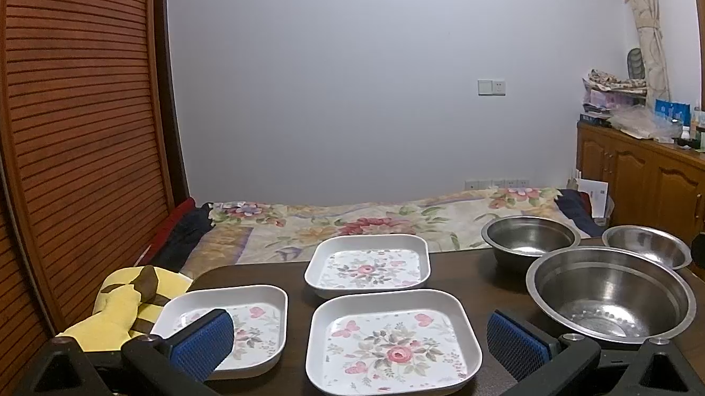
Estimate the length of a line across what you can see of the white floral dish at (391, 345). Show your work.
Real size ~ 15.1 cm
Opposite edges: (306, 352), (476, 340)
Size in pixels = sqrt((476 - 306)**2 + (352 - 340)**2) = 170 px
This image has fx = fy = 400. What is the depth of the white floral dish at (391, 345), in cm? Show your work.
Depth = focal length * real size / size in pixels = 400 * 15.1 / 170 = 35.5 cm
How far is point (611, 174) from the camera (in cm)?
184.5
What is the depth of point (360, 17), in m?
1.978
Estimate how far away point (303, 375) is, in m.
0.332
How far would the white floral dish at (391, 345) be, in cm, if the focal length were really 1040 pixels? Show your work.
Depth = focal length * real size / size in pixels = 1040 * 15.1 / 170 = 92.4 cm
